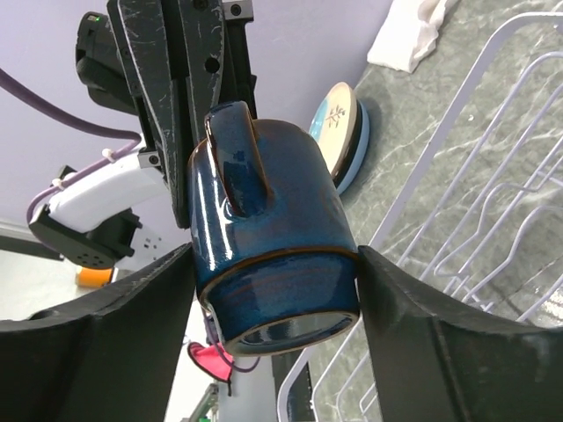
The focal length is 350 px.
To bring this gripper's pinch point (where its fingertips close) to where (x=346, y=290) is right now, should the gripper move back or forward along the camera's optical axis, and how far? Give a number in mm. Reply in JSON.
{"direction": "back", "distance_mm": 32}

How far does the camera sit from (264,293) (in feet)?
0.35

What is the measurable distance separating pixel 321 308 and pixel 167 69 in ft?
0.46

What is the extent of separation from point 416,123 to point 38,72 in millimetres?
678

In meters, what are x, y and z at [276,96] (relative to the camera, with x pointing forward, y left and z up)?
(0.731, 0.024, 0.239)

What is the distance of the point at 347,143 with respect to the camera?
1.779ft

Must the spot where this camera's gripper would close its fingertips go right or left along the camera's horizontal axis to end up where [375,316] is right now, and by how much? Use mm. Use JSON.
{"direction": "right", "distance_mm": 26}

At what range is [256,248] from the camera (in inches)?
4.29

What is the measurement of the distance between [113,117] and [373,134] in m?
0.52

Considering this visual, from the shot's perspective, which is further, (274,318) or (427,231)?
(427,231)

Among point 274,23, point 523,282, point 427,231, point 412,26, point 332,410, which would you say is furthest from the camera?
point 274,23

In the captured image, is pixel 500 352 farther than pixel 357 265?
No

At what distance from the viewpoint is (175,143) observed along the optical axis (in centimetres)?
16.1

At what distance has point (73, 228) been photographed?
0.43 meters

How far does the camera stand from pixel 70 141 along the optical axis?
28.59 inches

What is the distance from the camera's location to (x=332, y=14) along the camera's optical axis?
0.64 m

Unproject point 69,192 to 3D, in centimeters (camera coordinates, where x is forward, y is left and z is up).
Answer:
(40.8, 26.1, 1.9)

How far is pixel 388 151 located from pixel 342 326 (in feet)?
1.41

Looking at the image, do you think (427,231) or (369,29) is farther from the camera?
(369,29)

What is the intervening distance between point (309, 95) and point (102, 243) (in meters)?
0.49

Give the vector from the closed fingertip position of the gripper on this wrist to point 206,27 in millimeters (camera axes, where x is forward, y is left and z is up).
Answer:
(26, 37, 111)

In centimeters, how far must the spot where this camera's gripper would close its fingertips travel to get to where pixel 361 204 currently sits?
41.5

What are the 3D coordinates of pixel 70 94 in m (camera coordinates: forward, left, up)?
(0.670, 0.425, 0.224)

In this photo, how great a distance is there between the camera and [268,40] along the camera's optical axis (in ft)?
2.16

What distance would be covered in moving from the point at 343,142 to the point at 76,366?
51.9cm

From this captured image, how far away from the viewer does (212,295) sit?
0.389 ft

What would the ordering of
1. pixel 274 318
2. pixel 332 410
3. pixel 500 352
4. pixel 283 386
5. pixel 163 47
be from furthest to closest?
1. pixel 332 410
2. pixel 283 386
3. pixel 163 47
4. pixel 274 318
5. pixel 500 352
